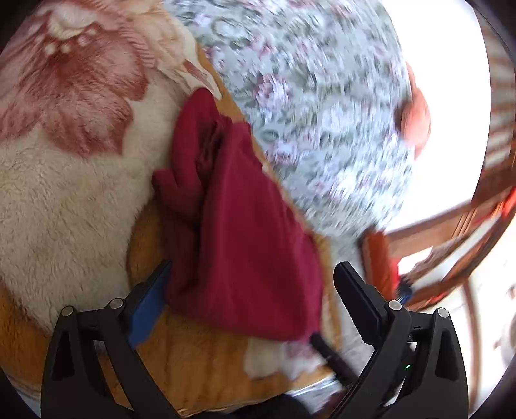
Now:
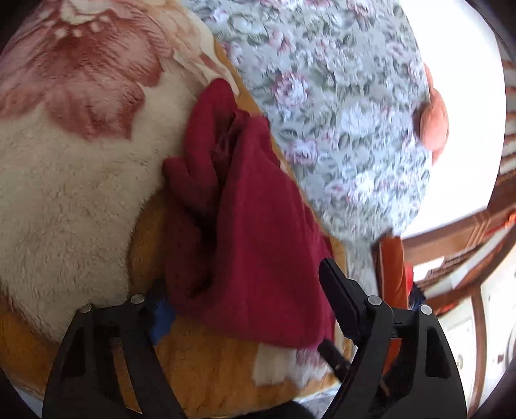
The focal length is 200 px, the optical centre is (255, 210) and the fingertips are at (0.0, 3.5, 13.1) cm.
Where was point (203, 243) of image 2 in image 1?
[192, 246]
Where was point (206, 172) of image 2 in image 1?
[191, 181]
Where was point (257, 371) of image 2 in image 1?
[250, 364]
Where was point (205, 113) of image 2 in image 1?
[189, 124]
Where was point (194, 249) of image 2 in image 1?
[187, 252]
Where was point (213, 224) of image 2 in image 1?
[199, 227]
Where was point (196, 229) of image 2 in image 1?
[188, 233]
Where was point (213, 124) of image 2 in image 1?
[196, 134]
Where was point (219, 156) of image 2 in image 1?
[203, 165]
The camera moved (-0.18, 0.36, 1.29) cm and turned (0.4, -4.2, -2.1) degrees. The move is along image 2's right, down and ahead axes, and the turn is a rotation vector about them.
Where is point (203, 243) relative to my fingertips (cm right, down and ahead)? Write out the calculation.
Same point in image 1: (192, 246)
Lens distortion: small
With the camera's turn undone = (192, 246) rotated by (-0.4, 4.2, 2.1) degrees = (206, 245)
Shift in x = 206 − 203 = 3 px, too small to triangulate
Depth ≈ 11.8 cm
Right of the camera = (x − centre x) × depth / focal length = (203 − 255) × 11.8 / 200 = -3.1 cm
Down from the camera = (y − centre y) × depth / focal length = (243 − 210) × 11.8 / 200 = 1.9 cm
Offset = (right, down, depth) − fingertips = (-3.1, 1.9, 11.8) − (0.0, 3.5, 13.1) = (-3.1, -1.6, -1.3) cm
Between the fingers? maybe
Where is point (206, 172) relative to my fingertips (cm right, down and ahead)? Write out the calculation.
Same point in image 1: (191, 181)
Lens distortion: too large to triangulate
Depth ≈ 11.8 cm
Right of the camera = (x − centre x) × depth / focal length = (206 − 255) × 11.8 / 200 = -2.9 cm
Down from the camera = (y − centre y) × depth / focal length = (172 − 210) × 11.8 / 200 = -2.2 cm
Offset = (right, down, depth) − fingertips = (-2.9, -2.2, 11.8) − (0.0, 3.5, 13.1) = (-2.9, -5.7, -1.3) cm
Between the fingers? no
